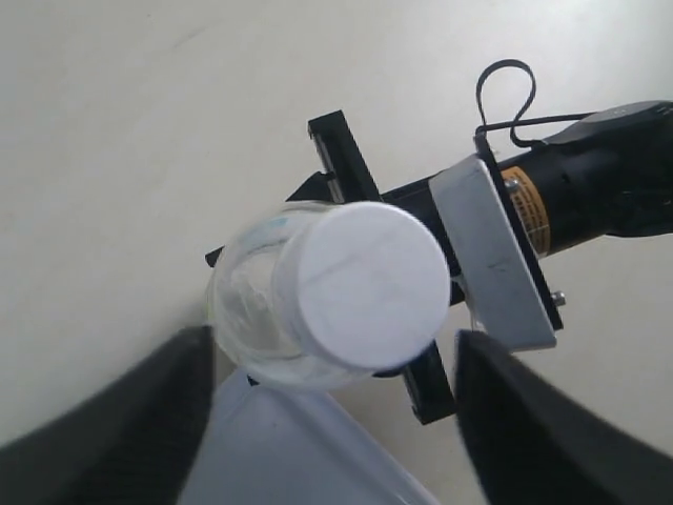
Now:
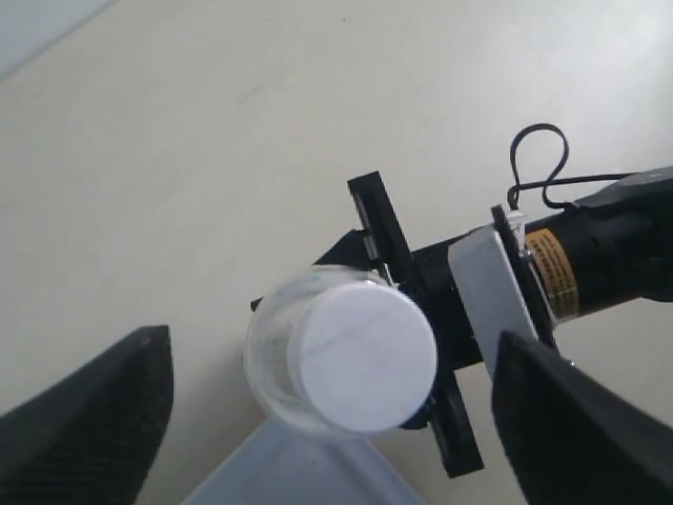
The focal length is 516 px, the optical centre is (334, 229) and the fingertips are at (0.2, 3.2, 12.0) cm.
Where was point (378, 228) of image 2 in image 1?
[342, 172]
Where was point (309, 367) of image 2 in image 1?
[310, 298]
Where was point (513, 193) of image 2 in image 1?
[481, 131]
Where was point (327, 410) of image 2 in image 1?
[333, 345]
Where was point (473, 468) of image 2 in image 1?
[446, 413]
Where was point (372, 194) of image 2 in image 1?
[336, 134]
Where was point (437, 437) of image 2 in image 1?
[409, 384]
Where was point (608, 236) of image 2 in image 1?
[578, 171]
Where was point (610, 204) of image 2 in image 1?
[578, 140]
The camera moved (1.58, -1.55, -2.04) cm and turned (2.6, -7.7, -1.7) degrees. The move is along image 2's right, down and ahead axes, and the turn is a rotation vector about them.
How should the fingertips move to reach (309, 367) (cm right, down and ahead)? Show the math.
Same point in image 1: (310, 298)
Lens distortion: small
With the camera's turn undone = (310, 298) rotated by (-2.6, 7.7, 1.7) degrees = (377, 323)
Shift in x = 377 - 309 = 68 px
Pixels from centre = 377 - 334 = 43 px
Depth = (focal length * move right - pixels from centre * move ahead) / shift = (516 * 1.58 - 43 * (-2.04)) / 68 = (815.28 - (-87.72)) / 68 = 903 / 68 = 13.3 cm
Right of the camera = (x - centre x) * depth / focal length = (309 - 334) * 13.3 / 516 = -0.6 cm
Down from the camera = (y - centre y) * depth / focal length = (367 - 229) * 13.3 / 516 = 3.6 cm
Offset = (right, down, depth) - fingertips = (-0.6, 3.6, 13.3) - (0.2, 3.2, 12.0) = (-0.8, 0.4, 1.3) cm
Would the fingertips close on that exact spot? maybe
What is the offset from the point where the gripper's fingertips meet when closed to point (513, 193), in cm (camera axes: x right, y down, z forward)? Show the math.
Same point in image 1: (481, 131)
Lens distortion: small
With the camera's turn undone = (481, 131) rotated by (-2.6, 7.7, 1.7) degrees = (561, 156)
Shift in x = 561 - 513 = 48 px
Pixels from centre = 561 - 334 = 227 px
Depth = (focal length * move right - pixels from centre * move ahead) / shift = (516 * 1.58 - 227 * (-2.04)) / 48 = (815.28 - (-463.08)) / 48 = 1278.36 / 48 = 26.6 cm
Right of the camera = (x - centre x) * depth / focal length = (513 - 334) * 26.6 / 516 = 9.2 cm
Down from the camera = (y - centre y) * depth / focal length = (193 - 229) * 26.6 / 516 = -1.9 cm
Offset = (right, down, depth) - fingertips = (9.2, -1.9, 26.6) - (0.2, 3.2, 12.0) = (9.0, -5.1, 14.6) cm
Would the fingertips close on that exact spot? no
